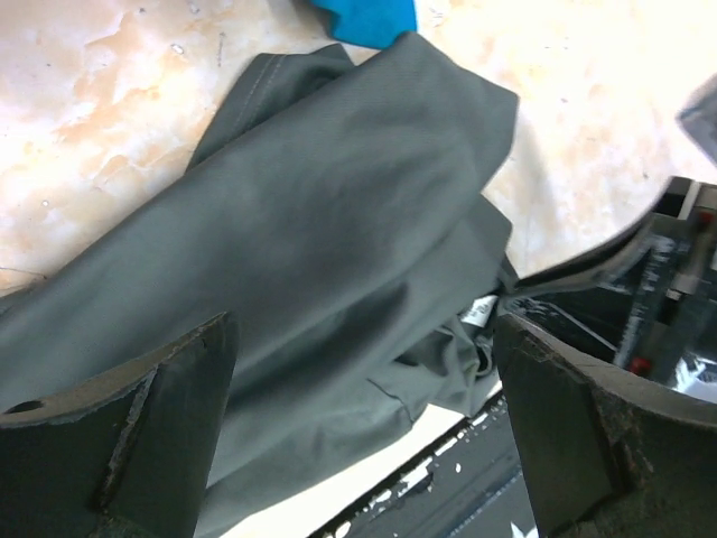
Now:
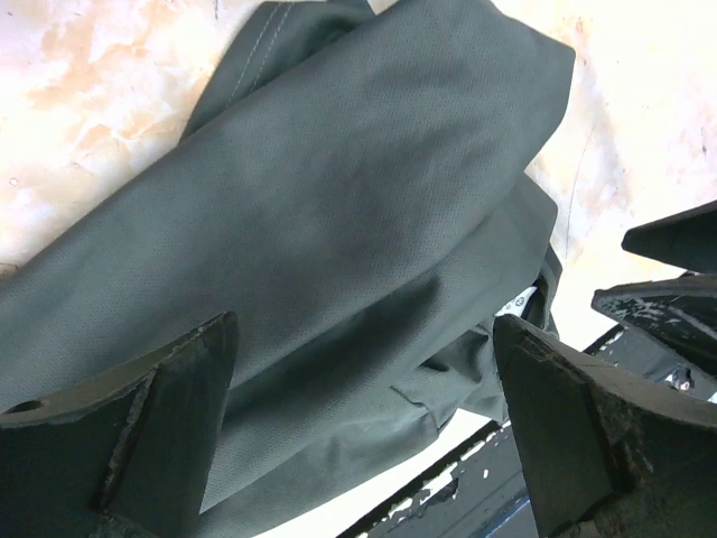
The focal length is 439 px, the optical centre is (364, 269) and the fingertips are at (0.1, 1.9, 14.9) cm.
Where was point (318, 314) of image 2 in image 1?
[305, 313]
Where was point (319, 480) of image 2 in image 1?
[306, 466]
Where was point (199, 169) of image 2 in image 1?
[204, 193]
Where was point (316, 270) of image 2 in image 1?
[304, 276]
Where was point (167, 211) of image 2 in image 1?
[176, 228]
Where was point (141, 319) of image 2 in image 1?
[152, 320]
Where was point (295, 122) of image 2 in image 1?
[286, 154]
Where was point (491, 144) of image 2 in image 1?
[449, 172]
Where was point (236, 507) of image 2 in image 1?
[233, 489]
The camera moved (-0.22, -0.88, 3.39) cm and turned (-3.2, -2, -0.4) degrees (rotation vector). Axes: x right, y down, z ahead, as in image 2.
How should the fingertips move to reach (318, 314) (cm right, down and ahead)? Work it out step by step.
In image 1: (305, 313)
Lens distortion: small
Corrected for the turn = (305, 313) rotated by (3.2, 2, 0.4) degrees = (321, 288)
Shift in y = 288 - 314 = -26 px
Pixels from centre = 288 - 269 = 19 px
Depth = (focal length · move down - pixels from centre · move ahead) / shift = (439 · (-0.88) - 19 · 3.39) / (-26) = (-386.32 - 64.41) / (-26) = -450.73 / (-26) = 17.3 cm
Right of the camera = (x - centre x) · depth / focal length = (318 - 364) · 17.3 / 439 = -1.8 cm
Down from the camera = (y - centre y) · depth / focal length = (314 - 269) · 17.3 / 439 = 1.8 cm
From the fingertips = (right, down, depth) - fingertips = (-1.8, 1.8, 17.3) - (0.1, 1.9, 14.9) = (-1.9, -0.1, 2.4) cm
Between the fingers? no
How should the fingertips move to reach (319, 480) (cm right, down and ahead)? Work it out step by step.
In image 1: (306, 466)
Lens distortion: small
Corrected for the turn = (306, 466) rotated by (3.2, 2, 0.4) degrees = (321, 436)
Shift in y = 436 - 480 = -44 px
Pixels from centre = 436 - 269 = 167 px
Depth = (focal length · move down - pixels from centre · move ahead) / shift = (439 · (-0.88) - 167 · 3.39) / (-44) = (-386.32 - 566.13) / (-44) = -952.45 / (-44) = 21.6 cm
Right of the camera = (x - centre x) · depth / focal length = (319 - 364) · 21.6 / 439 = -2.2 cm
Down from the camera = (y - centre y) · depth / focal length = (480 - 269) · 21.6 / 439 = 10.4 cm
From the fingertips = (right, down, depth) - fingertips = (-2.2, 10.4, 21.6) - (0.1, 1.9, 14.9) = (-2.3, 8.5, 6.7) cm
Between the fingers? no
